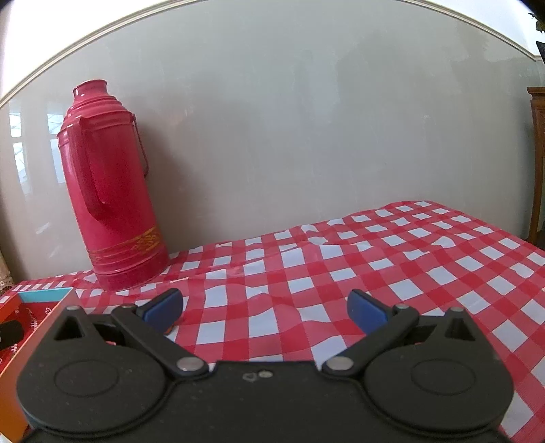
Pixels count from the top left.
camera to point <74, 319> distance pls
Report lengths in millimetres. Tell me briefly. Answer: Point <74, 319> appears at a camera distance of 72 millimetres.
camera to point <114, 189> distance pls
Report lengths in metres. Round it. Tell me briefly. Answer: The camera is separated from point <114, 189> by 0.34 metres.
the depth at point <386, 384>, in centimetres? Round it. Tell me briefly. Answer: From the lens, point <386, 384> is about 5 centimetres away.
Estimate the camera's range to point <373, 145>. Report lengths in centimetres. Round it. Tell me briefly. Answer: From the viewpoint of this photo, point <373, 145> is 49 centimetres away.
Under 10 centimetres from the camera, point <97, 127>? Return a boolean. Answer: false
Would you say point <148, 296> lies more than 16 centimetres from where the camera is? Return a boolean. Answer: true
